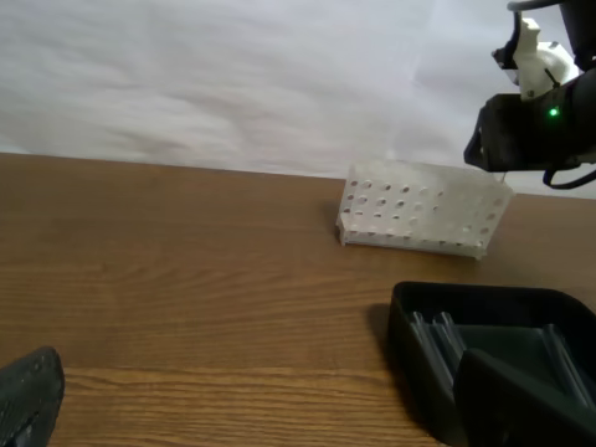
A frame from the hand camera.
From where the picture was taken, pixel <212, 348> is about 31.6 centimetres away.
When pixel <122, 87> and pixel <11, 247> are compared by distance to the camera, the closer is pixel <11, 247>.
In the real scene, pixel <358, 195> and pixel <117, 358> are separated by 30.6 centimetres, point to point.
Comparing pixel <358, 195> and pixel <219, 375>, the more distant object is pixel <358, 195>.
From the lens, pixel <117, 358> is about 29.0 centimetres away.
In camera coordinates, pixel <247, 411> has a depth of 27.4 centimetres.
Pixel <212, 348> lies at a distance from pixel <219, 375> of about 2.6 centimetres.
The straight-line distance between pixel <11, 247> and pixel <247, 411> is 29.4 centimetres.
